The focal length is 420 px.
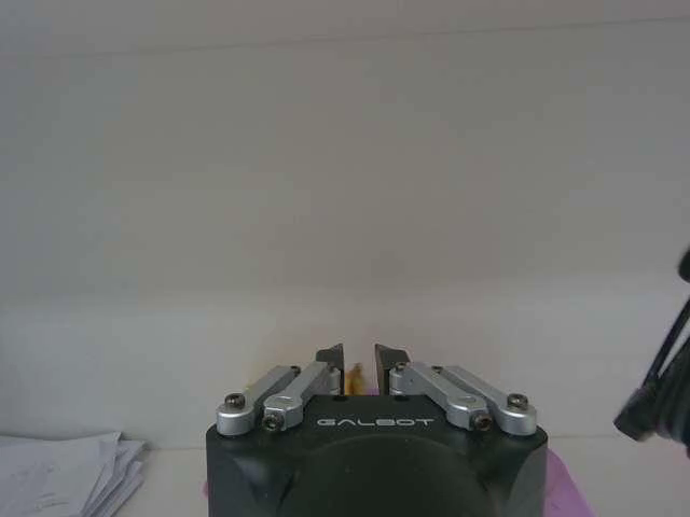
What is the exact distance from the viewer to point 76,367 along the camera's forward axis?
0.417 metres

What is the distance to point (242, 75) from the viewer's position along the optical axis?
1.117 feet

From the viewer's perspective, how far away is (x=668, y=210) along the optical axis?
36.7cm

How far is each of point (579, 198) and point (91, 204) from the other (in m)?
0.429

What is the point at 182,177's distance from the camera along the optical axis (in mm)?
365

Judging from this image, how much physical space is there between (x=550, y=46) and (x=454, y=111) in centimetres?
8.6

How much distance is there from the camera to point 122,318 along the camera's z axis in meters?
0.401

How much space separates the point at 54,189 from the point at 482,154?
372 millimetres

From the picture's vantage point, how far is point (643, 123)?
34.5 centimetres

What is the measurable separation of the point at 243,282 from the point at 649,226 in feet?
1.209

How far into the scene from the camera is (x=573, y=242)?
1.232 ft

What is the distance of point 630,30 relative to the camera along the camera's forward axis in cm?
32.2

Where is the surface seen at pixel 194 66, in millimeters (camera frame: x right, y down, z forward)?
(-118, -159, 339)

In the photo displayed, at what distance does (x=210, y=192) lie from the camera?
0.368m

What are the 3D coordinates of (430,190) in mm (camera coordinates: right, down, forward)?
(78, -62, 364)

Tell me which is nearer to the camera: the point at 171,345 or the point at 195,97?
the point at 195,97

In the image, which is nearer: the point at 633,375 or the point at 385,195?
the point at 385,195

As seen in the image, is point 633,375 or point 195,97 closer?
point 195,97

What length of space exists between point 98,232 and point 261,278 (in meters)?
0.152

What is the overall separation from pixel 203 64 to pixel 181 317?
0.226 m

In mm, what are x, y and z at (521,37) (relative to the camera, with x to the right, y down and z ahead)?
(141, -175, 326)
